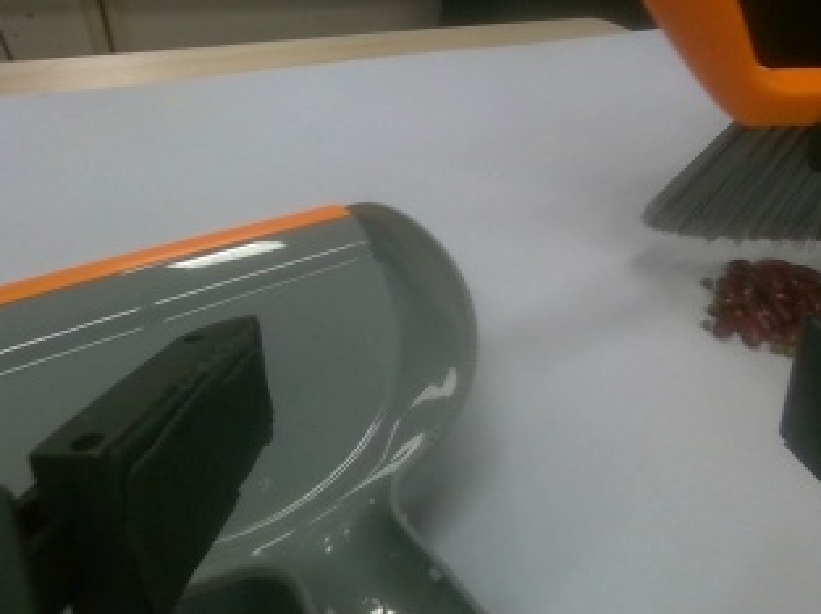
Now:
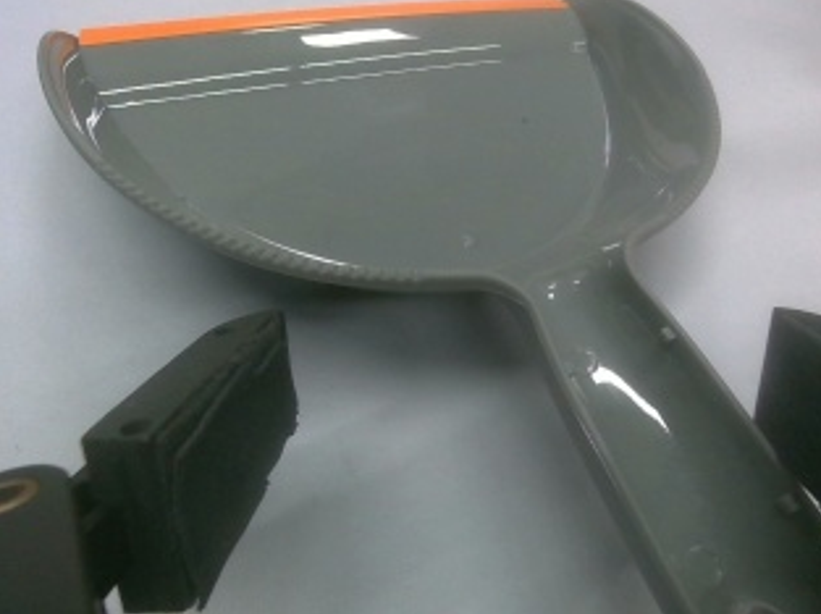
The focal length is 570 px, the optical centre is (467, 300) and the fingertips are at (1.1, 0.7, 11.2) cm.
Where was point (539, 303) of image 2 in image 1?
[308, 573]
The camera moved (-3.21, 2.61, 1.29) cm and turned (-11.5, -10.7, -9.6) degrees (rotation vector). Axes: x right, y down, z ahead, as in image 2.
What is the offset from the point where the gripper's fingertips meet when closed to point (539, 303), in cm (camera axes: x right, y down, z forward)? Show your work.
Same point in image 1: (308, 573)
Lens distortion: small
Corrected for the turn = (308, 573) rotated by (11.5, 10.7, 9.6) degrees = (395, 418)
Shift in x = 395 − 539 = -144 px
Pixels from centre = 395 − 467 = -72 px
Depth = (focal length × move right − pixels from centre × move ahead) ÷ shift = (570 × (-3.21) − (-72) × 1.29) ÷ (-144) = (-1829.7 − (-92.88)) ÷ (-144) = -1736.82 ÷ (-144) = 12.1 cm
Right of the camera = (x − centre x) × depth ÷ focal length = (539 − 467) × 12.1 ÷ 570 = 1.5 cm
Down from the camera = (y − centre y) × depth ÷ focal length = (303 − 300) × 12.1 ÷ 570 = 0.1 cm
From the fingertips = (right, down, depth) − fingertips = (1.5, 0.1, 12.1) − (1.1, 0.7, 11.2) = (0.4, -0.6, 0.9) cm
Between the fingers? maybe
